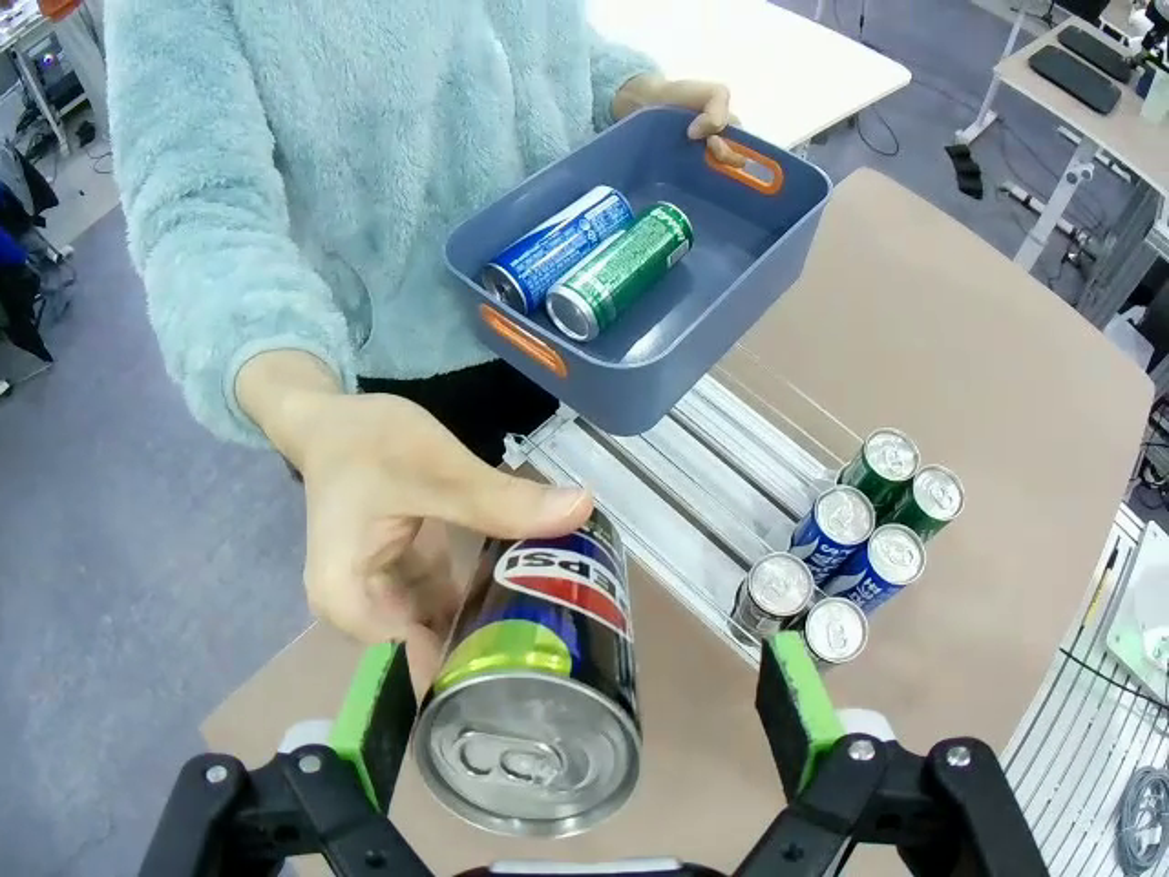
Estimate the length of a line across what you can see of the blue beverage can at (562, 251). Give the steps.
True size ≈ 4.5 cm
Endpoints: (539, 225), (576, 266)
Size in the image = √((576 - 539)² + (266 - 225)²) = 55 px
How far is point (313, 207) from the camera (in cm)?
47.6
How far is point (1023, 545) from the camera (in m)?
0.62
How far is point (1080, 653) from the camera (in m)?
0.68
